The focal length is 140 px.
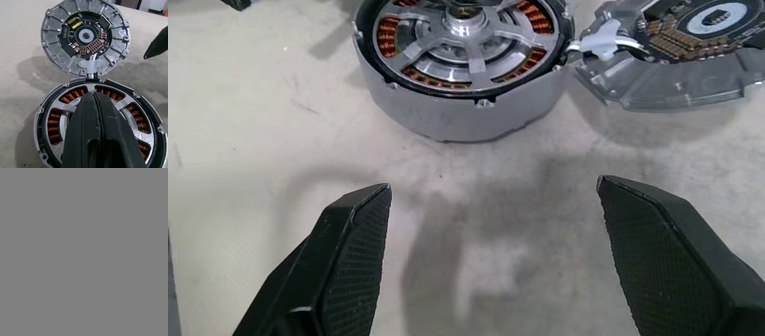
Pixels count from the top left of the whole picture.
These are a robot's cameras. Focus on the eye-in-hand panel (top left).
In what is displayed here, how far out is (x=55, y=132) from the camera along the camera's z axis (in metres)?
0.100

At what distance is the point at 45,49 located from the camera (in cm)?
13.7

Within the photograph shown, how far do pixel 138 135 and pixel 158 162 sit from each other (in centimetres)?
2.0

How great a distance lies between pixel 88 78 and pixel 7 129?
0.082 meters

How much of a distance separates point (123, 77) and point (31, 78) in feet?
0.372

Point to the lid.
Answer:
[86, 37]

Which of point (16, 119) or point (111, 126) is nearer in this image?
point (111, 126)

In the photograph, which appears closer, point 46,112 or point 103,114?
point 103,114

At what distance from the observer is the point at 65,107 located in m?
0.108

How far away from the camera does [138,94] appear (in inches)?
6.31

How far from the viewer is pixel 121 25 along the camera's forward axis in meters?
0.142

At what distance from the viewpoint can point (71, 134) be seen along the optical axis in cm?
6.3

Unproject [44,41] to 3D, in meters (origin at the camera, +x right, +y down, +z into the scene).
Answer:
(-0.039, -0.042, 0.136)

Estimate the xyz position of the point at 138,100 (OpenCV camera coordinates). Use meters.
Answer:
(0.047, 0.014, 0.120)

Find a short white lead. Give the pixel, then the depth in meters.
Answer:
(91,67), 0.135 meters

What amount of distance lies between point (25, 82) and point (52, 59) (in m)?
0.047

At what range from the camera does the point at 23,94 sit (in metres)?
0.142

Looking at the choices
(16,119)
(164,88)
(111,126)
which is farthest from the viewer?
(164,88)

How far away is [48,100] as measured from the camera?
0.114 metres
